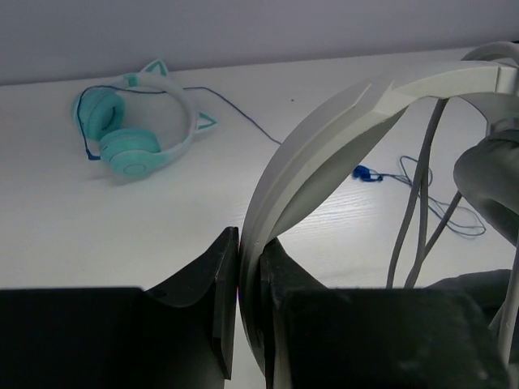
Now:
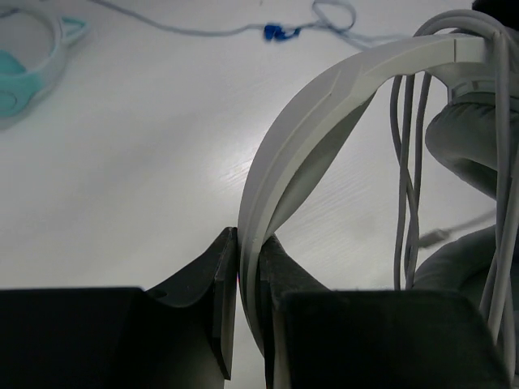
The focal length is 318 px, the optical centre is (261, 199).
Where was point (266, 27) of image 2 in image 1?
[356, 167]
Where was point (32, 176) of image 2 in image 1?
[131, 230]
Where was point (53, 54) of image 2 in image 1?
[185, 142]
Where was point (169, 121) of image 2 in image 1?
hidden
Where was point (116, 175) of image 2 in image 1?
[197, 253]
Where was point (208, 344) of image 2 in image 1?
on the gripper
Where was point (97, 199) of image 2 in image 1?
[176, 268]
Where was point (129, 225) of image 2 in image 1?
hidden
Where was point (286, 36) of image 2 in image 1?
[371, 178]
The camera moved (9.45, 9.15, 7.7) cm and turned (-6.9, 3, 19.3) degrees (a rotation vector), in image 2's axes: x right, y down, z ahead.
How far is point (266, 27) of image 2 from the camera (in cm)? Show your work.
In image 1: (356, 167)
Lens distortion: small
With the camera's turn undone = (356, 167) rotated by (6.9, -3, -19.3) degrees = (318, 102)
Parallax in y = 102 − 27 = 75 px
Pixels from centre = 102 − 199 = -97 px
Depth = (focal length × move down − pixels from centre × move ahead) ÷ parallax = (318 × 9.15 − (-97) × 7.7) ÷ 75 = (2909.7 − (-746.9)) ÷ 75 = 3656.6 ÷ 75 = 48.8 cm
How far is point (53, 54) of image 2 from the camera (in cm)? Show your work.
In image 1: (185, 142)
Lens distortion: small
With the camera's turn undone = (185, 142) rotated by (6.9, -3, -19.3) degrees = (144, 134)
Parallax in x = 144 − 53 = 91 px
Pixels from centre = 144 − 261 = -117 px
Depth = (focal length × move right − pixels from centre × move ahead) ÷ parallax = (318 × 9.45 − (-117) × 7.7) ÷ 91 = (3005.1 − (-900.9)) ÷ 91 = 3906 ÷ 91 = 42.9 cm
